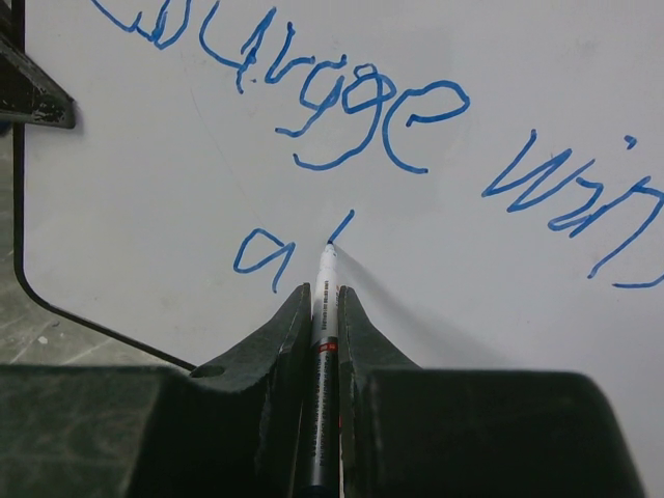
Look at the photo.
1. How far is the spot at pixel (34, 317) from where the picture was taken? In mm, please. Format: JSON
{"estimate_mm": 328}
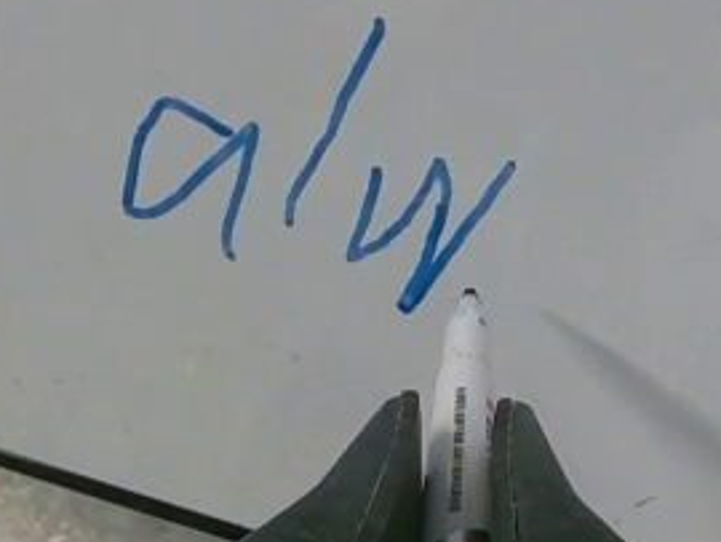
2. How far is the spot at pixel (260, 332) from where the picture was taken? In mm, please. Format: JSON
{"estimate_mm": 248}
